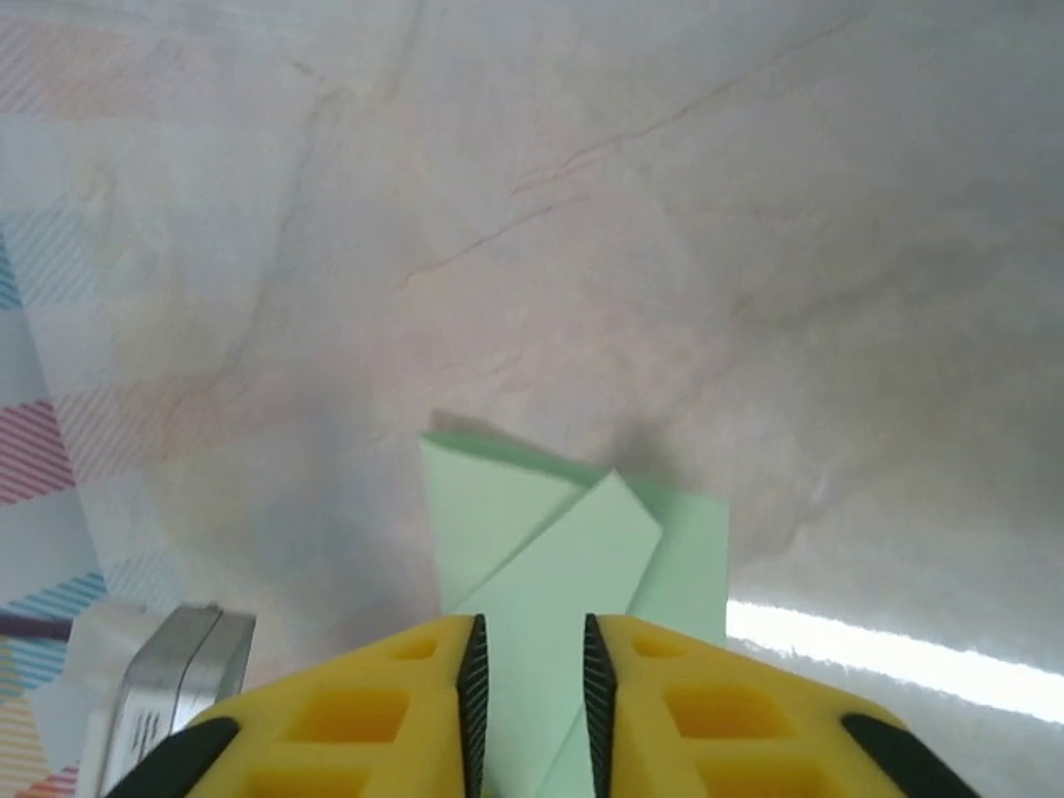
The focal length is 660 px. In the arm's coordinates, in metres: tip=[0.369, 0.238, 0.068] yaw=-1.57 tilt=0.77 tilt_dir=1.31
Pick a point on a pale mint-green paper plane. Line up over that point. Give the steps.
Pale mint-green paper plane: pixel (549, 539)
Where the gripper would land: (721, 518)
Error right in the picture: about -0.046 m
Error up in the picture: about -0.020 m
Picture right, in the arm's axes = (cos(yaw), sin(yaw)) = (cos(-1.57), sin(-1.57)) = (0.001, -1.000)
Picture up, in the arm's axes = (-sin(yaw), cos(yaw)) = (1.000, 0.001)
Move = error right * picture right + error up * picture up = -0.046 * (0.001, -1.000) + (-0.020) * (1.000, 0.001) = (-0.020, 0.046) m
Goal = tip + move = (0.369, 0.238) + (-0.020, 0.046) = (0.349, 0.284) m
Distance to move = sqrt((-0.020)^2 + 0.046^2) = 0.050 m
Lined up before the move (within 0.02 m)? 0.050 >= 0.02, so no
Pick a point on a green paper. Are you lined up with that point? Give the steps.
Green paper: pixel (582, 566)
Where the gripper would land: (721, 518)
Error right in the picture: about -0.035 m
Error up in the picture: about -0.024 m
Picture right, in the arm's axes = (cos(yaw), sin(yaw)) = (cos(-1.57), sin(-1.57)) = (0.001, -1.000)
Picture up, in the arm's axes = (-sin(yaw), cos(yaw)) = (1.000, 0.001)
Move = error right * picture right + error up * picture up = -0.035 * (0.001, -1.000) + (-0.024) * (1.000, 0.001) = (-0.024, 0.035) m
Goal = tip + move = (0.369, 0.238) + (-0.024, 0.035) = (0.345, 0.273) m
Distance to move = sqrt((-0.024)^2 + 0.035^2) = 0.042 m
Lined up (within 0.02 m)? 0.042 >= 0.02, so no
